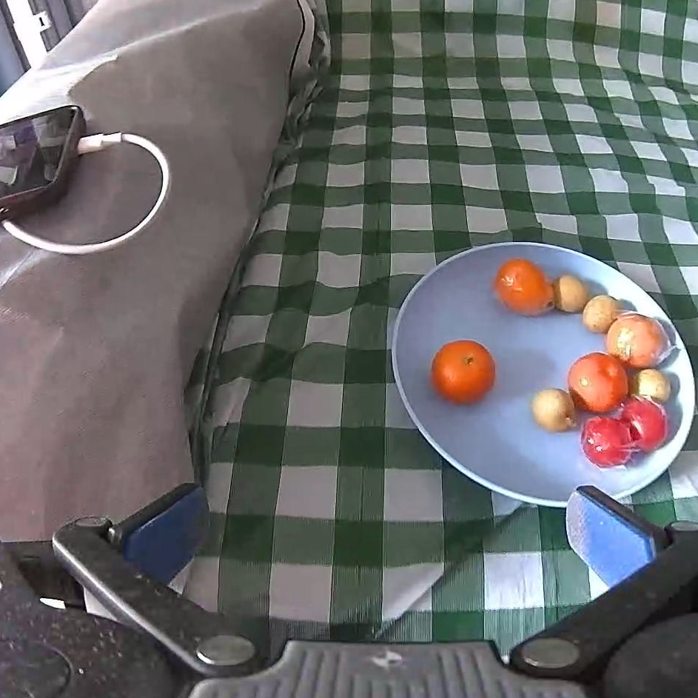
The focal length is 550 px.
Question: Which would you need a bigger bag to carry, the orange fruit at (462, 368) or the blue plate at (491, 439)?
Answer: the blue plate

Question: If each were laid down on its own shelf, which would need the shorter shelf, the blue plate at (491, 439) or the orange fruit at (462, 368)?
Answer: the orange fruit

